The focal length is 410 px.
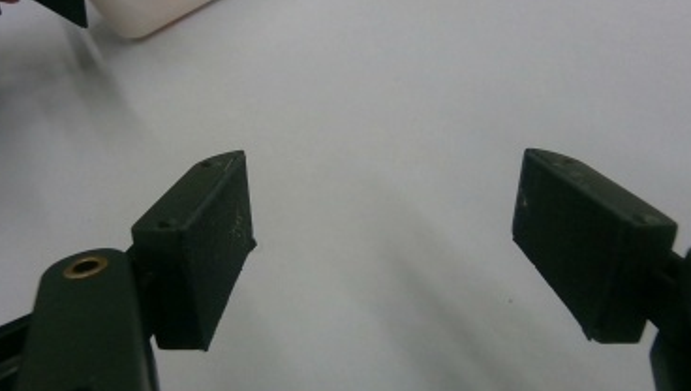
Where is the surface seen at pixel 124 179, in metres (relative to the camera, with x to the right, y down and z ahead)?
(-0.123, -0.009, 0.230)

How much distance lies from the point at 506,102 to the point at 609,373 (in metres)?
0.130

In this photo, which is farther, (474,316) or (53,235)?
(53,235)

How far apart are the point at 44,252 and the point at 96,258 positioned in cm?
17.6

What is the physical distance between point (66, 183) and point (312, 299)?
17.1cm

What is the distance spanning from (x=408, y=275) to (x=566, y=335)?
59mm

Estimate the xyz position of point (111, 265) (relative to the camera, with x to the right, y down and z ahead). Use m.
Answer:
(-0.040, 0.012, 0.071)

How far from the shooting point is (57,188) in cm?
23.6

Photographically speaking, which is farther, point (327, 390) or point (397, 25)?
point (397, 25)

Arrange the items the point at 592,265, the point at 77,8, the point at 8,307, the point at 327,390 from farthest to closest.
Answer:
the point at 77,8
the point at 8,307
the point at 327,390
the point at 592,265

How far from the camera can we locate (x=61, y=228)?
217 mm

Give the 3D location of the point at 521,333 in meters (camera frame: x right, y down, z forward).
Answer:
(0.061, 0.048, 0.142)

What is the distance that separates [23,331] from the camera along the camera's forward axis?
0.210 ft

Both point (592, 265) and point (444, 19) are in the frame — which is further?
point (444, 19)

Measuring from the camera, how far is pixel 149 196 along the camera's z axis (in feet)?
0.715

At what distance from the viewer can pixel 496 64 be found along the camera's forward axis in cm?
22.4

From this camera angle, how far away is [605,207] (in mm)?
74

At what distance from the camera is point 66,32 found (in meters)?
0.348

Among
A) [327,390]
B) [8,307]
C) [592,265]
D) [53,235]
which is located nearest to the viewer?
[592,265]

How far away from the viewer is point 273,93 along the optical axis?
248 mm

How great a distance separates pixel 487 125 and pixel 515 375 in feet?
0.379

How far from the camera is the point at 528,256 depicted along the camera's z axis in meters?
0.100

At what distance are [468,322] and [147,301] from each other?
11.3 cm
